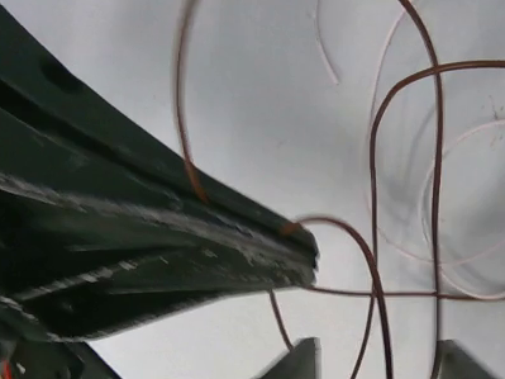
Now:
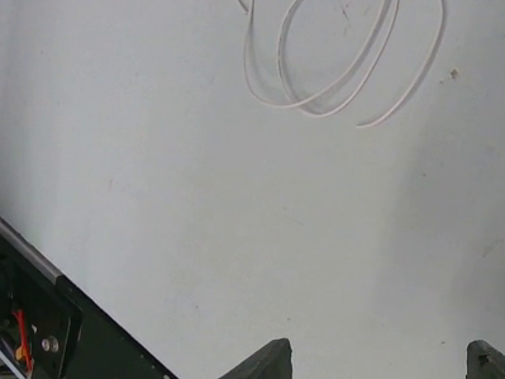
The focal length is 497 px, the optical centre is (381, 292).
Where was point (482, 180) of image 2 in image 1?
out of view
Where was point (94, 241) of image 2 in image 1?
hidden
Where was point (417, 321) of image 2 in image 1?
out of view
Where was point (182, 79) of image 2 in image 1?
[234, 130]
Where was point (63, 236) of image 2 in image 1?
hidden
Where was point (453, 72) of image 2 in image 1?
out of view
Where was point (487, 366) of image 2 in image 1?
on the gripper
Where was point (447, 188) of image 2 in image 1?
out of view
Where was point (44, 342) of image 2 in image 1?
out of view
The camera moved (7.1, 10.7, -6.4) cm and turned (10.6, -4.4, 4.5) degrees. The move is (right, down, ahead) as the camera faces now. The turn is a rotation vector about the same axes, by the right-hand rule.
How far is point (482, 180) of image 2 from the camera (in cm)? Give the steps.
In image 1: out of view, so can't triangulate
Depth: about 22.3 cm
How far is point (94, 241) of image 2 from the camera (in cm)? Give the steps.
In image 1: hidden, so can't triangulate
Depth: about 37.6 cm
